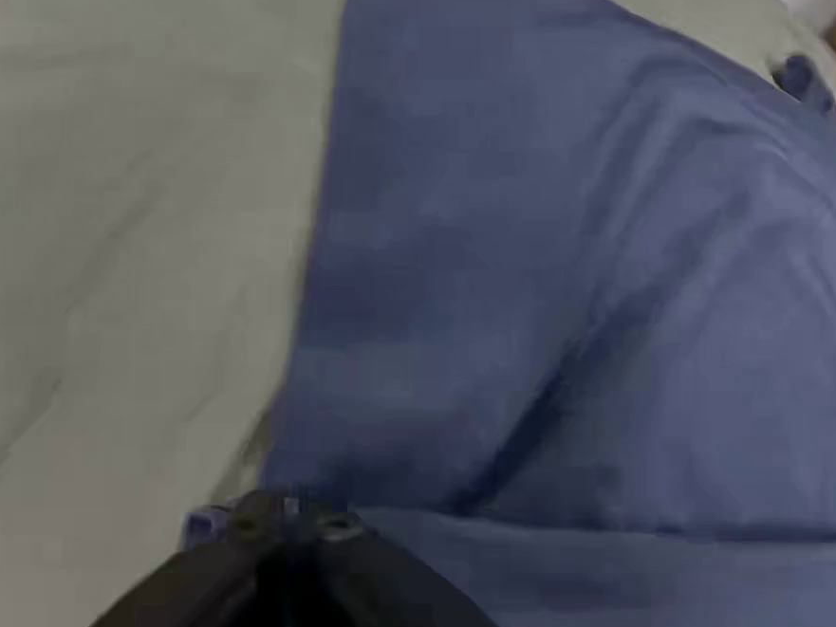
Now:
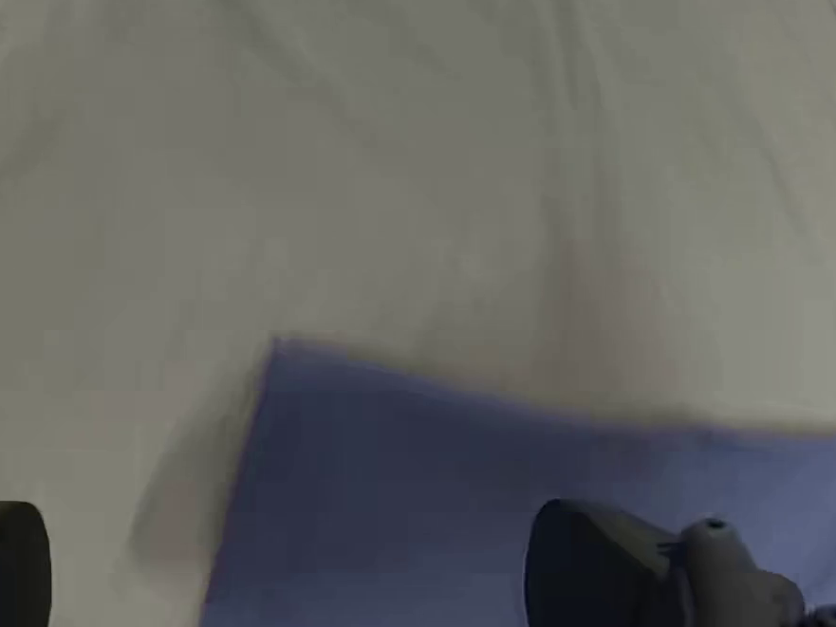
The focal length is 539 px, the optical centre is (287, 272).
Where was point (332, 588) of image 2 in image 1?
[410, 33]
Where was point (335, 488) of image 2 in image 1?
[408, 8]
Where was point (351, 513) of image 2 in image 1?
[416, 16]
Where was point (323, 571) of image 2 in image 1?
[405, 28]
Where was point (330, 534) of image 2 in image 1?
[407, 19]
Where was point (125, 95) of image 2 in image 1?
out of view
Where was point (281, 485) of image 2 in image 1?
[384, 2]
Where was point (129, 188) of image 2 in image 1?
out of view
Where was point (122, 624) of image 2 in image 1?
[310, 25]
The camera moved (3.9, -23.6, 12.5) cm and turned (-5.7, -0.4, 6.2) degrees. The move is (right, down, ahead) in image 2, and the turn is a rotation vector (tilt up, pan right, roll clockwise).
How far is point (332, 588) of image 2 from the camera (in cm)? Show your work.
Match in image 1: (410, 33)
Lens distortion: too large to triangulate
Depth ≈ 12.1 cm
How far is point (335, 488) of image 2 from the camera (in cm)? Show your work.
Match in image 1: (408, 8)
Lens distortion: too large to triangulate
Depth ≈ 13.2 cm
